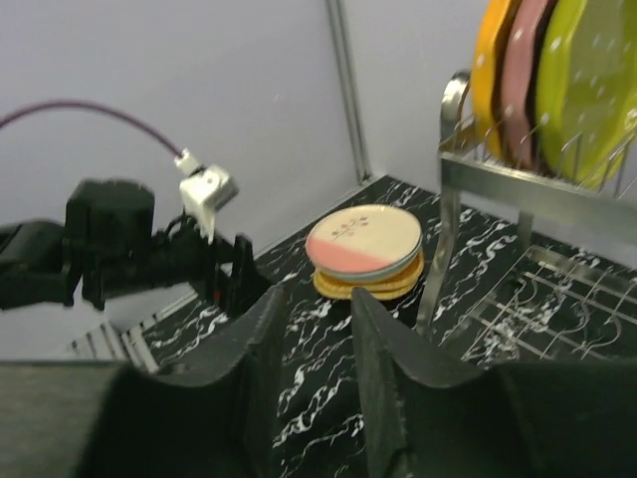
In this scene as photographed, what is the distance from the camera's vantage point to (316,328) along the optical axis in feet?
2.277

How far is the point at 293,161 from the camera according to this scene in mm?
945

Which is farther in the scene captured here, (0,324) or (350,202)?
(350,202)

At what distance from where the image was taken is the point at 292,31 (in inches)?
31.72

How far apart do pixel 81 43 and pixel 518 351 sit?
0.824 m

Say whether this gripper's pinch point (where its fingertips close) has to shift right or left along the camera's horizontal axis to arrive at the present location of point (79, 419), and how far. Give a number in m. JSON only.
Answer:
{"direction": "left", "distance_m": 0.018}

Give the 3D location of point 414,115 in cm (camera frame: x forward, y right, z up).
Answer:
(84.5, 20.0, 27.9)

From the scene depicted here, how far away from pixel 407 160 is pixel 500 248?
0.321m

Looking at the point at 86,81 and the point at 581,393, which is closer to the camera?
the point at 581,393

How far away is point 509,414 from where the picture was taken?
0.034 metres

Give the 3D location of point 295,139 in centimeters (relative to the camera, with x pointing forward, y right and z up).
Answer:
(92.2, -6.5, 24.5)

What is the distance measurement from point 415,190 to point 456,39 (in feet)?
1.201

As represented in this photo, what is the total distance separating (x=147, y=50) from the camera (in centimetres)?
66.4

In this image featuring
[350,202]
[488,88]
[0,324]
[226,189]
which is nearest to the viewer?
[488,88]

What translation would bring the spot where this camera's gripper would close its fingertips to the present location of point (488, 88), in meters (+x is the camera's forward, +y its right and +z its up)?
(0.153, 0.131, 0.141)

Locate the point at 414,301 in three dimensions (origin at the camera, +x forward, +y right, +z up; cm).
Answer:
(69.3, 16.4, -10.3)

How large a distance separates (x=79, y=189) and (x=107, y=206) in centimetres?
3.4

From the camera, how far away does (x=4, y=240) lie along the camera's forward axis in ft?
1.154

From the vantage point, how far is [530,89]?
0.282 meters

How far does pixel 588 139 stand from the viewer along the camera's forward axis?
1.007ft

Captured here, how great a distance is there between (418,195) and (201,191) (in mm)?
654

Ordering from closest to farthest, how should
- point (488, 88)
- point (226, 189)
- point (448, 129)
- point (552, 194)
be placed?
point (552, 194)
point (488, 88)
point (448, 129)
point (226, 189)

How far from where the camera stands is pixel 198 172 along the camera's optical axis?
407mm

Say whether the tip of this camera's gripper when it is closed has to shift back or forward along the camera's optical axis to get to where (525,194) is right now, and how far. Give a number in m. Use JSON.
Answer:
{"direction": "forward", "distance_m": 0.144}

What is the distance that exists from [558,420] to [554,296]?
2.342 ft

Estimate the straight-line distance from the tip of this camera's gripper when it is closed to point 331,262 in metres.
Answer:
0.530

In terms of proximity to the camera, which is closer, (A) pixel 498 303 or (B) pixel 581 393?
(B) pixel 581 393
